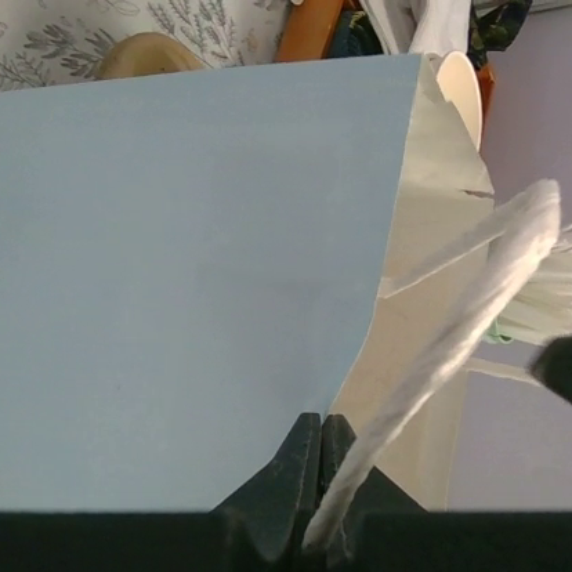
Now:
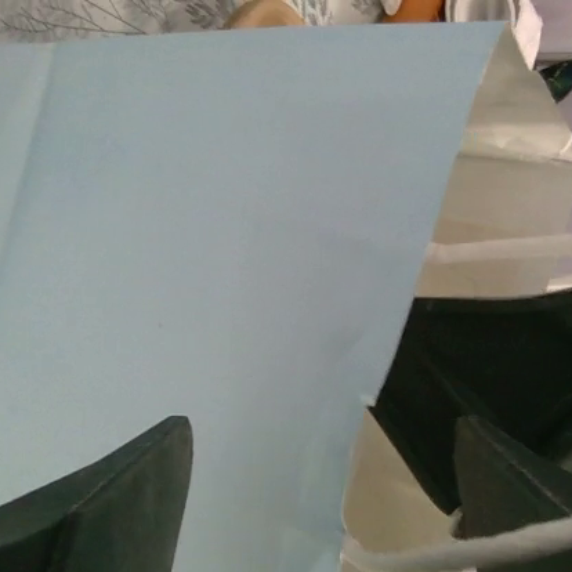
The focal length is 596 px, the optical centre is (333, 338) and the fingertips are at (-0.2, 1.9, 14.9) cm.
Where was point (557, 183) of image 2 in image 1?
[467, 212]
